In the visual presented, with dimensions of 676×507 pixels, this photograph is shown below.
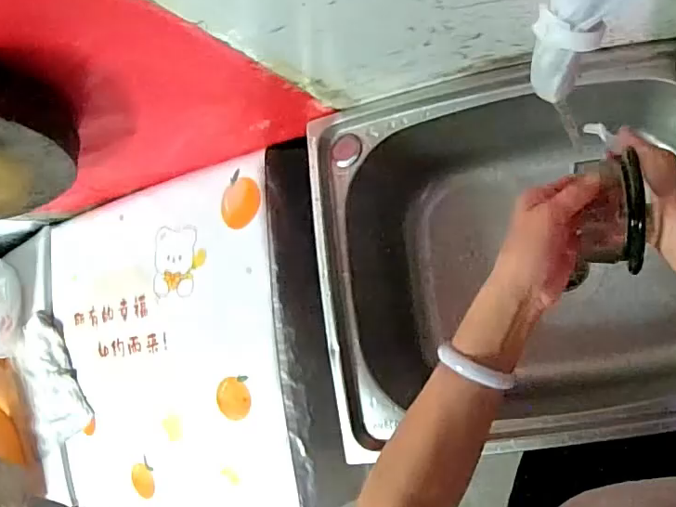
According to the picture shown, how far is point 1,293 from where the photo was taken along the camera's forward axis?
0.875 metres

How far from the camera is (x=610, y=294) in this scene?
66.0 centimetres

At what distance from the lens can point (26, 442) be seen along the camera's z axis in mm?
921

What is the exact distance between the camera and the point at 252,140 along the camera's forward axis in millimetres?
694

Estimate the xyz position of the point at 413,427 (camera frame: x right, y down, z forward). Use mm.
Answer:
(53, 128, 403)

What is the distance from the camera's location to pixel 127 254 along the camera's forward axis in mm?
824

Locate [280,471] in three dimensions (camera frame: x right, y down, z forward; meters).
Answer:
(-0.081, 0.263, 0.668)

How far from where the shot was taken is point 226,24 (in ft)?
2.443

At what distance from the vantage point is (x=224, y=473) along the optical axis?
0.707m

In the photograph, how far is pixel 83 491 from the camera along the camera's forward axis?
2.780 ft

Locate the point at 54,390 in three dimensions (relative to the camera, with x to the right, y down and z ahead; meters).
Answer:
(-0.500, 0.213, 0.875)

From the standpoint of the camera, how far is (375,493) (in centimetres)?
39.2
